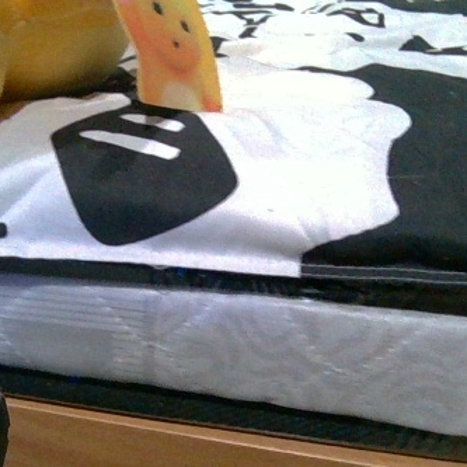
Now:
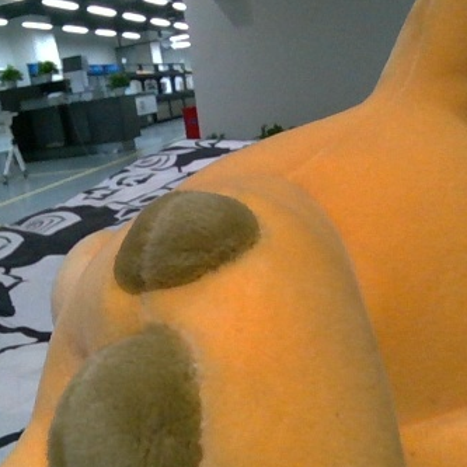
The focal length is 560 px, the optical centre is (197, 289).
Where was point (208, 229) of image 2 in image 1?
moved
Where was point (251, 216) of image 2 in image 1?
moved
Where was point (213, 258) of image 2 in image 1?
moved
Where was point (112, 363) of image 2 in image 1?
moved
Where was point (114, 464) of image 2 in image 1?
moved
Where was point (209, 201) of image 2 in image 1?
moved
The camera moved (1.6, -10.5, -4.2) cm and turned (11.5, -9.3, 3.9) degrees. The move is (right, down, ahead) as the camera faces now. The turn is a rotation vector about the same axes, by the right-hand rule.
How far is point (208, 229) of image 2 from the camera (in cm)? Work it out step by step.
In image 1: it moved, so can't triangulate
Depth by eye ≈ 7.1 cm
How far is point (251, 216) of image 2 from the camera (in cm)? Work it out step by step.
In image 1: it moved, so can't triangulate
Depth by eye ≈ 7.5 cm
